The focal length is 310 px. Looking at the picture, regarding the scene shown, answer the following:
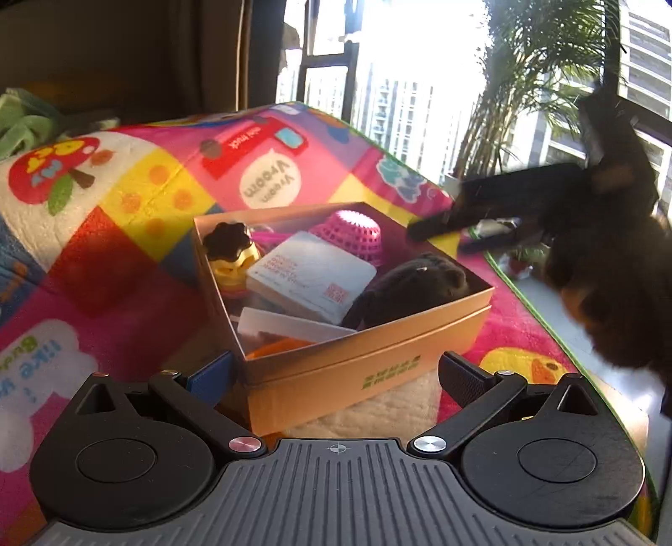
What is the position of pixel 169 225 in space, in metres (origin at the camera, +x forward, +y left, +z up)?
(0.299, 0.177, 0.055)

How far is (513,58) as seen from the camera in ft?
3.837

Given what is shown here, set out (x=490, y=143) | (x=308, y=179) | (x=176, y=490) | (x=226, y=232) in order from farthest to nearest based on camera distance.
(x=490, y=143)
(x=308, y=179)
(x=226, y=232)
(x=176, y=490)

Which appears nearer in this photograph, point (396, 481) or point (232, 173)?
point (396, 481)

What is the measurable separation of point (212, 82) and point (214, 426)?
719mm

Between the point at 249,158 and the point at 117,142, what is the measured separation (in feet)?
0.556

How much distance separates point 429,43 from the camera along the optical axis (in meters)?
1.737

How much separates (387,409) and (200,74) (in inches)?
29.64

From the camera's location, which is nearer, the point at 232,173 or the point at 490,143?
the point at 232,173

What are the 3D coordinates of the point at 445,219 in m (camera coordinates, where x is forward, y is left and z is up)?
(0.188, -0.069, 0.036)

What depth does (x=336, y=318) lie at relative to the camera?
0.687 feet

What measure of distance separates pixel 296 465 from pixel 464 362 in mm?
83

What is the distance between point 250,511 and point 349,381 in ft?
0.460

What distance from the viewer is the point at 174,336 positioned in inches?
9.11

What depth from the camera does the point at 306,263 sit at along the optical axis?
24.5cm

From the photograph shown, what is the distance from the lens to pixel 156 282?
281 mm

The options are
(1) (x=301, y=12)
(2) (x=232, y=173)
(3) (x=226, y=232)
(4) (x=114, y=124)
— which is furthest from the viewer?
(1) (x=301, y=12)

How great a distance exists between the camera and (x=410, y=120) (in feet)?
7.400

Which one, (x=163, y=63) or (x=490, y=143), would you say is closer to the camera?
(x=163, y=63)

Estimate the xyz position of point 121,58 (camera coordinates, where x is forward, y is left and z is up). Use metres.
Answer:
(0.555, 0.598, 0.607)

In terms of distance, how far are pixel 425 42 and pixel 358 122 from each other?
0.955 m

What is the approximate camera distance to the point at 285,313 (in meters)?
0.211

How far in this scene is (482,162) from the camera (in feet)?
4.979
